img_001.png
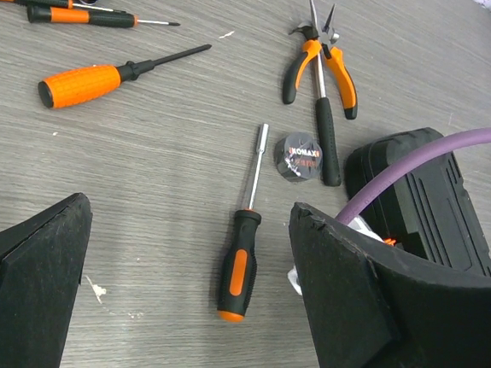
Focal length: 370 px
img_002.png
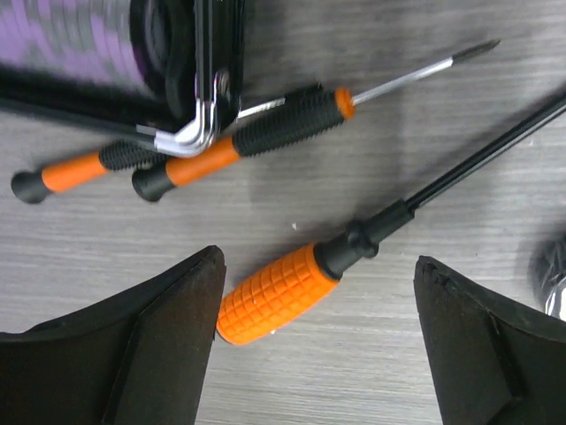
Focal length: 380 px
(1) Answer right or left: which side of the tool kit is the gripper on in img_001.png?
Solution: left
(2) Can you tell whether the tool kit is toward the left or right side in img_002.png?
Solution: left
